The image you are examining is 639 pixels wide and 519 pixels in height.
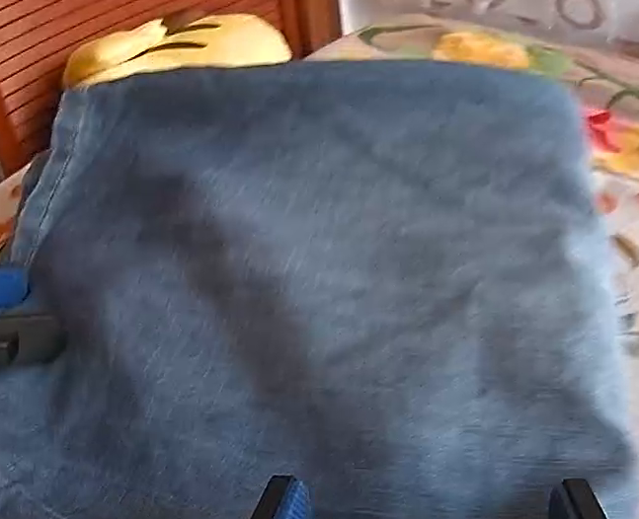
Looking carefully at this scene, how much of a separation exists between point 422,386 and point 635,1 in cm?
190.6

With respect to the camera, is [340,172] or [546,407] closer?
[546,407]

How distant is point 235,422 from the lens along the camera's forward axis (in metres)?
0.13

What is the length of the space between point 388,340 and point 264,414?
1.32 inches

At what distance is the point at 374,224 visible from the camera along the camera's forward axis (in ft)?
0.56

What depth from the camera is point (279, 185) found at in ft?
0.63

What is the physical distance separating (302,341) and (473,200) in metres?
0.07

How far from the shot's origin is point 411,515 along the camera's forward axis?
10.9 cm

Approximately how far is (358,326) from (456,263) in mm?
32

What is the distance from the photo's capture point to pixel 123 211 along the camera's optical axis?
21.7cm

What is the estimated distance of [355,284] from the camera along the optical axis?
0.512 ft

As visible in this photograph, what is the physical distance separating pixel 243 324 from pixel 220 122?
9.9cm

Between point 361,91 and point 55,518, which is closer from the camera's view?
point 55,518

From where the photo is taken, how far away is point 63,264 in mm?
212

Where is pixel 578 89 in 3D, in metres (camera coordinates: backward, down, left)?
(-1.002, -0.323, -0.455)

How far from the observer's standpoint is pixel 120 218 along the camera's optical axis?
0.21 metres

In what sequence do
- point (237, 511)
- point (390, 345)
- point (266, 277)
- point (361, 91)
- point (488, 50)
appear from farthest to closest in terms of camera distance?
point (488, 50)
point (361, 91)
point (266, 277)
point (390, 345)
point (237, 511)

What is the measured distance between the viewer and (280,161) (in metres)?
0.20

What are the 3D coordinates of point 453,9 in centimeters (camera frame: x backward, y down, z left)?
(-194.9, -88.3, -43.0)

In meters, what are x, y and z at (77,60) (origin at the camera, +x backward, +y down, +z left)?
(-0.728, -0.266, 0.326)

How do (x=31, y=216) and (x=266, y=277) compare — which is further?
(x=31, y=216)

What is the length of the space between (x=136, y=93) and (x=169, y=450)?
17.5cm

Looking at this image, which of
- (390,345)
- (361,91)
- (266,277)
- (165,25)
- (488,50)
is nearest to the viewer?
(390,345)
